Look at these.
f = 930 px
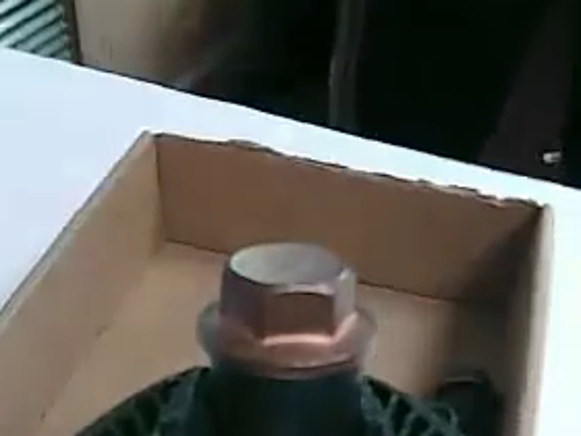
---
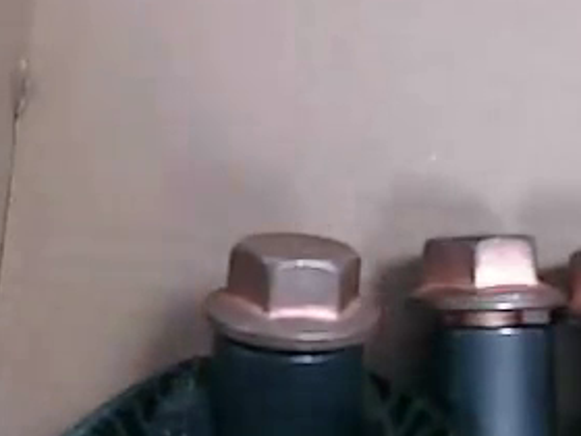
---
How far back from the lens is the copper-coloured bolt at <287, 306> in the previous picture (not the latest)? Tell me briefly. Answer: The depth is 12 cm.
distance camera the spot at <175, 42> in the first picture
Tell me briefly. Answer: 136 cm from the camera.
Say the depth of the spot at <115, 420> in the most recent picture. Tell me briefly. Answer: It's about 12 cm away.
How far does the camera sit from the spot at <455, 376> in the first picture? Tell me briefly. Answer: Depth: 33 cm.
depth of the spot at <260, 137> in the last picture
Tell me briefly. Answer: That's 16 cm.
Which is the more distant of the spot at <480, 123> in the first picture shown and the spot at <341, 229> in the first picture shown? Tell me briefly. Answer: I think the spot at <480, 123> in the first picture shown.
